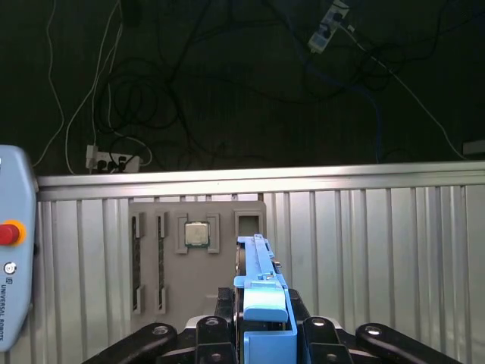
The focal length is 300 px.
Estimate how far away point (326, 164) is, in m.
1.299
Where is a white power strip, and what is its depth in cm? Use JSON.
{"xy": [95, 155], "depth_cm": 126.4}
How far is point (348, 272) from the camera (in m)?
0.459
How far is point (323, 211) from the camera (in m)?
0.458
